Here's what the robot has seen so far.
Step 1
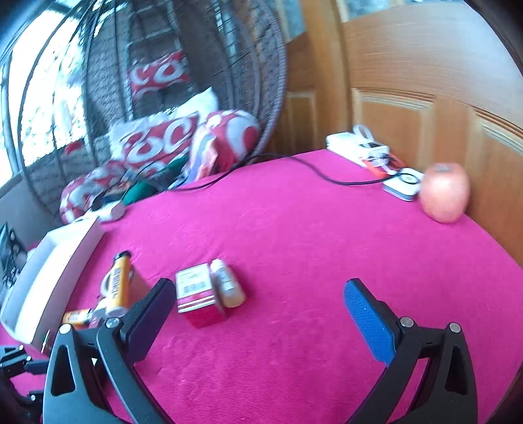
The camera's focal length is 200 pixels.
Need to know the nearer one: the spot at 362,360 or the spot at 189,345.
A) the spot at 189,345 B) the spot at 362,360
B
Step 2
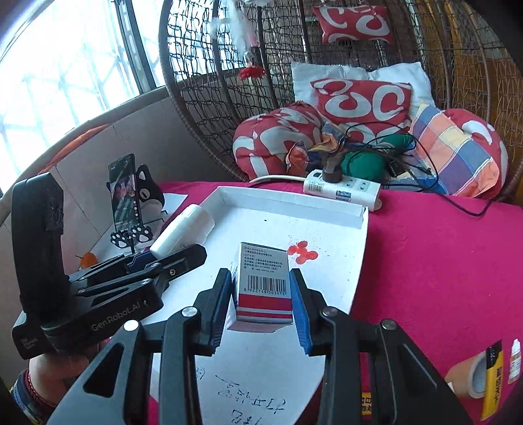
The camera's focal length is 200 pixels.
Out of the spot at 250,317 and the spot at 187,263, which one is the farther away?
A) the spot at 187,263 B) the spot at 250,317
A
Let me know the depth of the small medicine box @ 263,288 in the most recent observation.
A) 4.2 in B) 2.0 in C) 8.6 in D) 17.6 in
A
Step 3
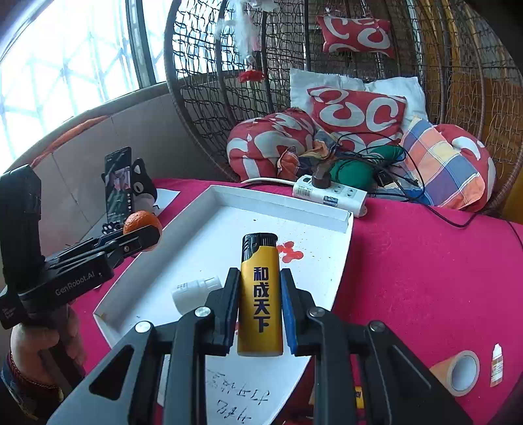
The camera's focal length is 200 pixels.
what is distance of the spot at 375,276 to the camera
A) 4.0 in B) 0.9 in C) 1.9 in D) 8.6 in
D
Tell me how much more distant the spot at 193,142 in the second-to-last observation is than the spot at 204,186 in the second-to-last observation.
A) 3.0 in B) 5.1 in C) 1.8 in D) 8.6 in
D
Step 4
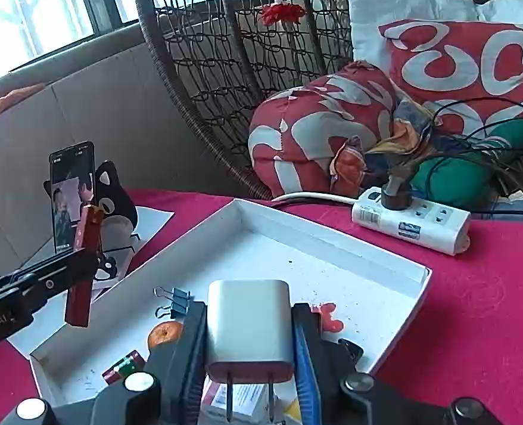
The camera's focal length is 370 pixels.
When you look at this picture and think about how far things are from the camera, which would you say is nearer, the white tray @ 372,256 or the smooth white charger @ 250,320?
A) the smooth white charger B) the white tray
A
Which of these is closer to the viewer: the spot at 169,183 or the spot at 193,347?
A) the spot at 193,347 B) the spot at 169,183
A
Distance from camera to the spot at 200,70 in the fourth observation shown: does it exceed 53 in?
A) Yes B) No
B
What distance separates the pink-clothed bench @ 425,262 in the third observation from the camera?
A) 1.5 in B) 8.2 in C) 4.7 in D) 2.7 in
B
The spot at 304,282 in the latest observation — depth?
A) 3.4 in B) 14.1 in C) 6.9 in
B
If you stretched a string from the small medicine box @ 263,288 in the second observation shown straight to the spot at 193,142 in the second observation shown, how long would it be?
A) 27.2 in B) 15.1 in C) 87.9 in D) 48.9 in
A
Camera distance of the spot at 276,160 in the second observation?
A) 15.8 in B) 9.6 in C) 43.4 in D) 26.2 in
A
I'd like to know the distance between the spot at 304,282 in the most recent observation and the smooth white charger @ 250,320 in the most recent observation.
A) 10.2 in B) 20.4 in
A
